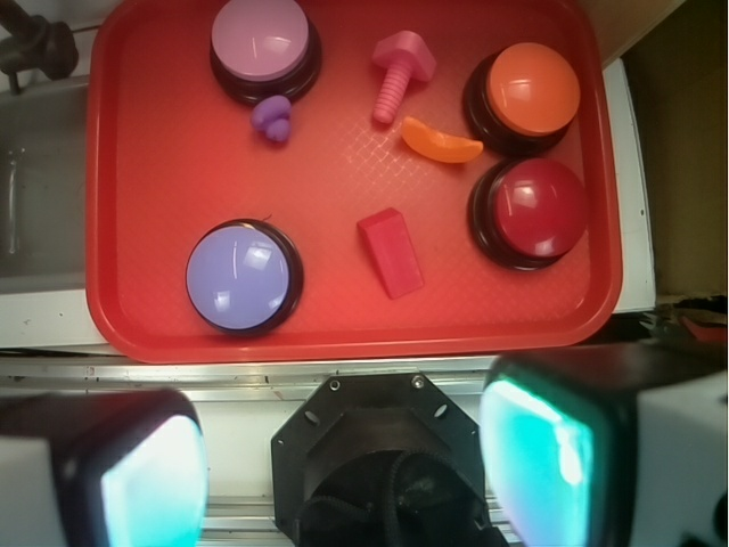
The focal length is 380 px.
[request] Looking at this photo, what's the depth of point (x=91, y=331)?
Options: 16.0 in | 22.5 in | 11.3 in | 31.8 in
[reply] 11.3 in
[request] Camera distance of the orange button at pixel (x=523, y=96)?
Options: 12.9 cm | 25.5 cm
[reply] 25.5 cm
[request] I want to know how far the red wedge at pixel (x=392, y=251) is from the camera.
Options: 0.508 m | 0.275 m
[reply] 0.275 m
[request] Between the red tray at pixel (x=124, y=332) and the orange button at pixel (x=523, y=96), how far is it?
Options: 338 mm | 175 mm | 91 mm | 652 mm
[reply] 338 mm
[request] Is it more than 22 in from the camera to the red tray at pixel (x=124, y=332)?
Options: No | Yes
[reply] No
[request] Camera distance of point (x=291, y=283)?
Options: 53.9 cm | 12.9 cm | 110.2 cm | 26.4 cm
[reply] 26.4 cm
